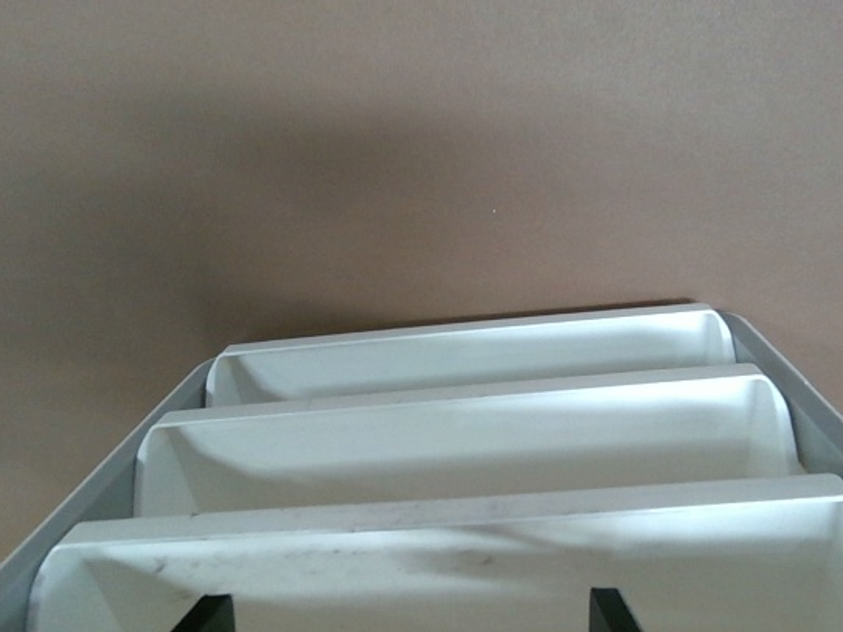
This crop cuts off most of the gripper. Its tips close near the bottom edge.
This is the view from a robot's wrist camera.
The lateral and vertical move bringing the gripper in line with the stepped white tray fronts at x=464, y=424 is one centimetre to the right and four centimetres up.
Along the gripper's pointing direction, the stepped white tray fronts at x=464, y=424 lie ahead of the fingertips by eight centimetres.
